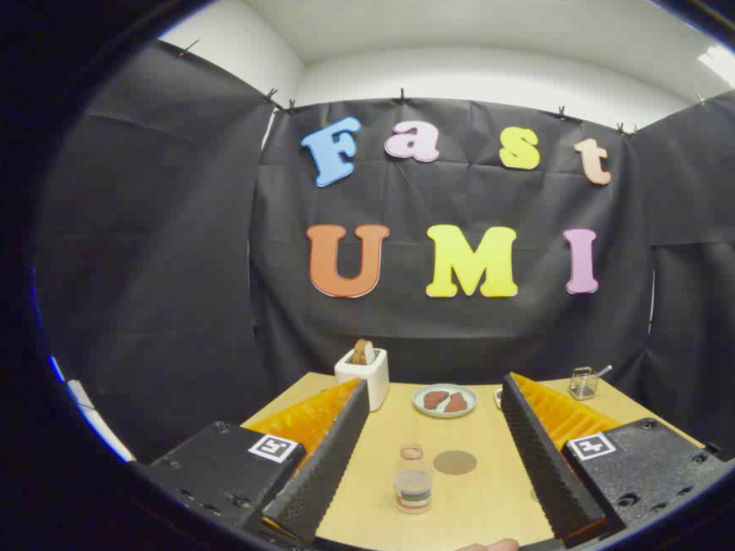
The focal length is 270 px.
Operator: How much distance separates the camera from the coaster at x=455, y=462? [metres] Leave out the unit.
Robot: 0.428
Operator: Could you estimate how far the plate at x=445, y=401 is from the camera? [metres] Leave out the unit.
Robot: 0.724
Operator: Which is farther away in this picture, the point at x=350, y=116 or the point at x=549, y=158?
Robot: point at x=350, y=116
